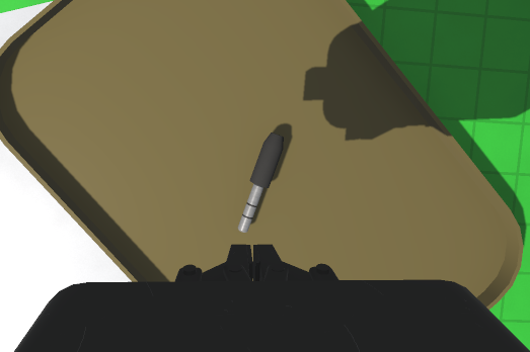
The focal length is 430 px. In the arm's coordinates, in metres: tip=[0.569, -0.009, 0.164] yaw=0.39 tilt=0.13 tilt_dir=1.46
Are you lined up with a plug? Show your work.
Plug: pixel (261, 176)
Spot straight below the gripper: (233, 208)
Gap right in the image ≈ 0.015 m
Gap up in the image ≈ 0.022 m
Image right, in the arm's axes = (cos(yaw), sin(yaw)) = (cos(0.39), sin(0.39)) = (0.925, 0.380)
Image up, in the arm's axes = (-sin(yaw), cos(yaw)) = (-0.380, 0.925)
Move = gap right × image right + gap up × image up = 0.015 × (0.925, 0.380) + 0.022 × (-0.380, 0.925) = (0.006, 0.026) m
Goal = tip + move = (0.569, -0.009) + (0.006, 0.026) = (0.575, 0.017) m
Distance to move = √(0.006² + 0.026²) = 0.027 m
Lined up (within 0.02 m)? 0.027 ≥ 0.02, so no
